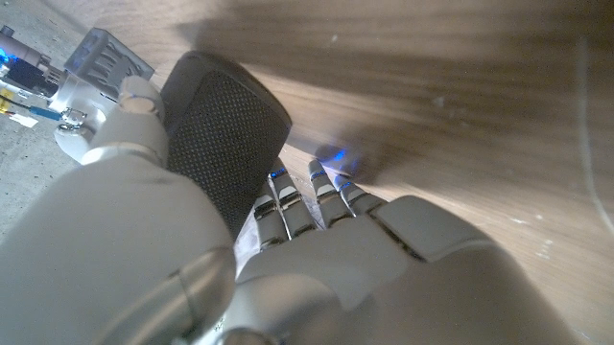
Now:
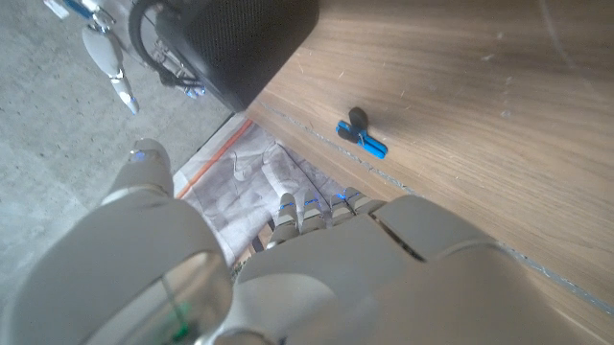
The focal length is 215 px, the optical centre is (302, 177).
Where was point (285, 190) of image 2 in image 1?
hidden
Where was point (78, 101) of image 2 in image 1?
[51, 176]
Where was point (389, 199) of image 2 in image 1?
hidden
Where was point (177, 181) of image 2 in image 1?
hidden
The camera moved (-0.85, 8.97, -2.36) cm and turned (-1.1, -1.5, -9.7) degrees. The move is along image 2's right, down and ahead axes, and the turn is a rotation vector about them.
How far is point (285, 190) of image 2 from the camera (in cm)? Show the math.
In image 1: hidden, so can't triangulate
Estimated depth ≈ 74.1 cm
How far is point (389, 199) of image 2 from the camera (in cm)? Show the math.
In image 1: hidden, so can't triangulate
Estimated depth ≈ 42.3 cm
